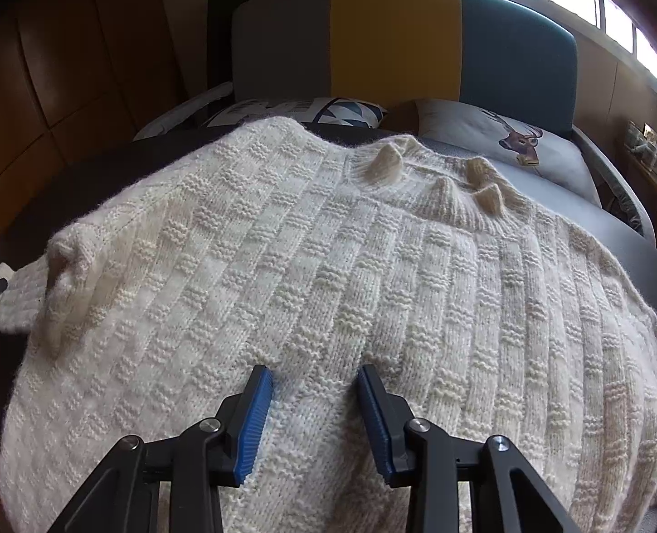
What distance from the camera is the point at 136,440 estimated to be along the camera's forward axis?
58mm

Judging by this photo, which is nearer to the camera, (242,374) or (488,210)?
(242,374)

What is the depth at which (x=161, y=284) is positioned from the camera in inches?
5.85

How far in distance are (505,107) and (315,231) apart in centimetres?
77.0

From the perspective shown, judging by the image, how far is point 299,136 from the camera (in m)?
0.247

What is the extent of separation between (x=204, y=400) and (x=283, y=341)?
4.8cm

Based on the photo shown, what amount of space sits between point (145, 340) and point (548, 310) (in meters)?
0.244

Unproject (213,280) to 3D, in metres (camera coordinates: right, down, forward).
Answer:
(-0.066, 0.007, 0.152)

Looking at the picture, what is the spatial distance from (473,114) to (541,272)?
56.3 cm

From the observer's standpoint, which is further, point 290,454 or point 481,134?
point 481,134

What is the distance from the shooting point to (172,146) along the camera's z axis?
370 millimetres

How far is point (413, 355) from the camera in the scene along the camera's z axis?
12.3 centimetres

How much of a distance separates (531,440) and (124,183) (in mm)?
502

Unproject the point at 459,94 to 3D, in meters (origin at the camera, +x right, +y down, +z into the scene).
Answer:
(0.366, -0.488, 0.605)

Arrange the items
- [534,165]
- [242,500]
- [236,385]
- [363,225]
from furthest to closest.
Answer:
[534,165], [363,225], [236,385], [242,500]

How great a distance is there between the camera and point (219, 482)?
0.056m

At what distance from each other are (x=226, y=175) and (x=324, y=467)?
206mm

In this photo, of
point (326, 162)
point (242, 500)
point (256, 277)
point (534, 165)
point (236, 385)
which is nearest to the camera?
point (242, 500)

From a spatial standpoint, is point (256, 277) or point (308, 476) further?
point (256, 277)

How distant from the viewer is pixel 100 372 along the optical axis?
108mm

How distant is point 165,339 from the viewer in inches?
4.99

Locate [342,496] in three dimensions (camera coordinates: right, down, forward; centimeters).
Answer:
(0.7, 9.2, 8.4)

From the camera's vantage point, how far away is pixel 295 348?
127mm
